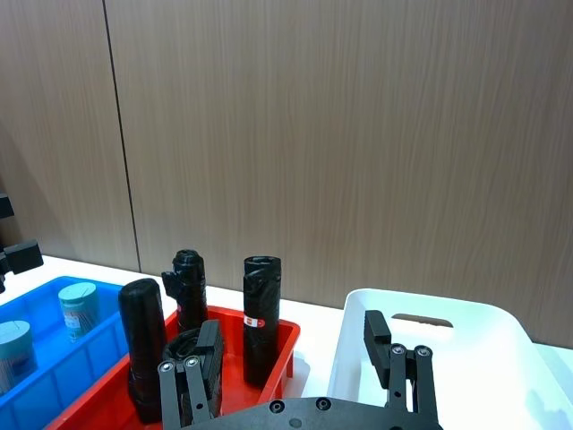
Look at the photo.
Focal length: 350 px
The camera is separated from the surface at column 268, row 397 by 13.8 in.
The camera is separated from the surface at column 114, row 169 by 26.9 in.
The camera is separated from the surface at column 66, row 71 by 25.5 in.
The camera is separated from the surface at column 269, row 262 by 16.5 in.
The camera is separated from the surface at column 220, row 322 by 19.2 in.
